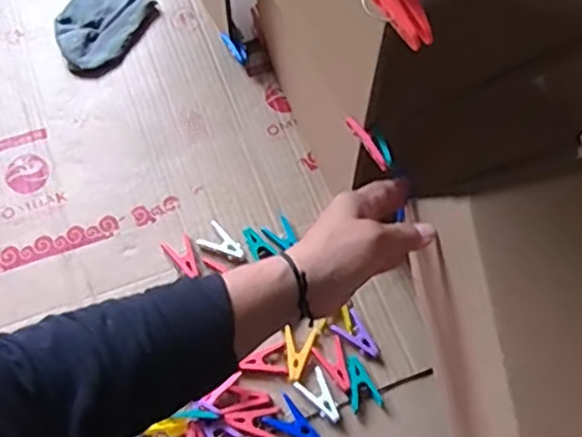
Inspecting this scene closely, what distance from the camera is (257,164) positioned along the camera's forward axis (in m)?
0.729

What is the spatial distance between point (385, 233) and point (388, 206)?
7.0 cm

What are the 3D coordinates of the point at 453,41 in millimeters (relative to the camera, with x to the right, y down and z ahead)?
(124, -134, 502)

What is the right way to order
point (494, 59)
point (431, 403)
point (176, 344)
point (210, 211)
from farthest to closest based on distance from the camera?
point (210, 211) → point (431, 403) → point (494, 59) → point (176, 344)

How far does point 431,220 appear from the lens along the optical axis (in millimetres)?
482

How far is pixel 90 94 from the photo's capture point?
2.477 feet

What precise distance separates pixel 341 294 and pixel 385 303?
0.230 meters

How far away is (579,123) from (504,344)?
0.351 meters

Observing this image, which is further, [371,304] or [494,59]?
[371,304]

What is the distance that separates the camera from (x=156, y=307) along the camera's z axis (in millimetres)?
401

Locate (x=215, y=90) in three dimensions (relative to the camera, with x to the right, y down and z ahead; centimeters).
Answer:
(-8.8, -14.8, 76.7)

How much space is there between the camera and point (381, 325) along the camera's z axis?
2.189 ft

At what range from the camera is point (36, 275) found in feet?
2.215

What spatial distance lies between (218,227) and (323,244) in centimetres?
27.9

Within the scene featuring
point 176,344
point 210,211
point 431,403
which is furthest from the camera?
point 210,211

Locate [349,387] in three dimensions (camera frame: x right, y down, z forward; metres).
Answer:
(0.056, 0.161, 0.631)

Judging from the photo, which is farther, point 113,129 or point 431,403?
point 113,129

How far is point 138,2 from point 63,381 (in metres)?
0.556

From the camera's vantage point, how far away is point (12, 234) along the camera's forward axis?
68.6cm

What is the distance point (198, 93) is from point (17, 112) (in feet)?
0.668

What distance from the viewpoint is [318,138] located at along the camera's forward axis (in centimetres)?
74.9

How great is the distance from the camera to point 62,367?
366mm

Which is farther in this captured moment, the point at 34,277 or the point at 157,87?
the point at 157,87
